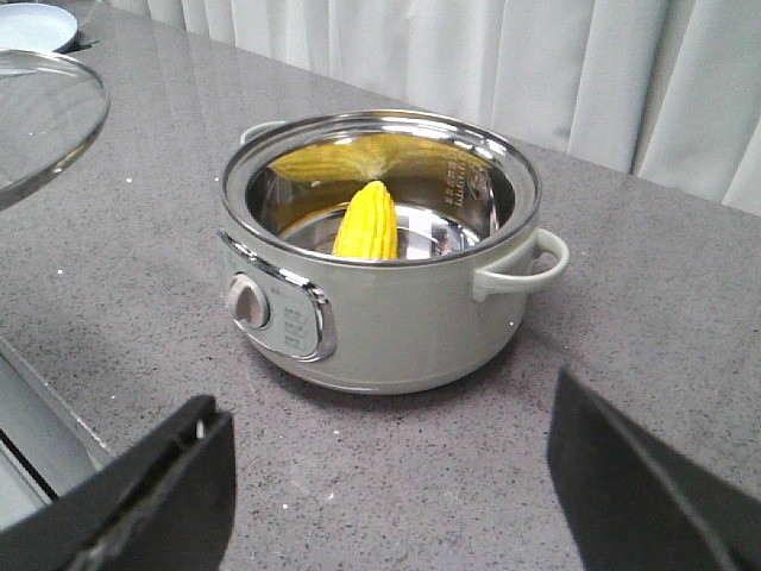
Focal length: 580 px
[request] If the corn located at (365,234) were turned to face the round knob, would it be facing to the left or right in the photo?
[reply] left
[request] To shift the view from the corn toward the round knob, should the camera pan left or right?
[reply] left
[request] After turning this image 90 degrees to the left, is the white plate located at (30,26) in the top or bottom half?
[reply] bottom
